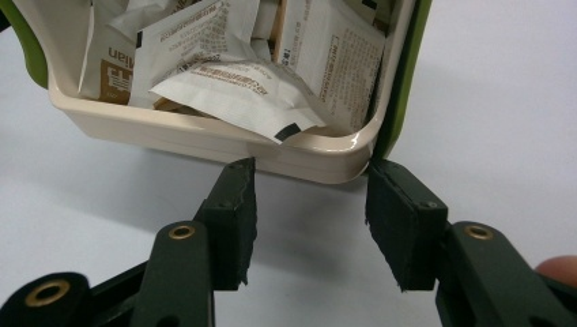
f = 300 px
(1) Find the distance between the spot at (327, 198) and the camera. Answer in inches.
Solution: I'd estimate 5.9 inches.
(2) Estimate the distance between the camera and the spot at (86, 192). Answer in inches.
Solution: I'd say 6.6 inches.
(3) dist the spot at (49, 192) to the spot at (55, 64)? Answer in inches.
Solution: approx 3.6 inches
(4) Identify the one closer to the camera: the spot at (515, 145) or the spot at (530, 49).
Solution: The spot at (515, 145) is closer.
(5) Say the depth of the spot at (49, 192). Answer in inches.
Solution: 6.7 inches, roughly.
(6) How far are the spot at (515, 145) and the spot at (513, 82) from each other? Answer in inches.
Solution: Roughly 2.2 inches.
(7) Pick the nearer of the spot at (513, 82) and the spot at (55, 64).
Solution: The spot at (55, 64) is in front.
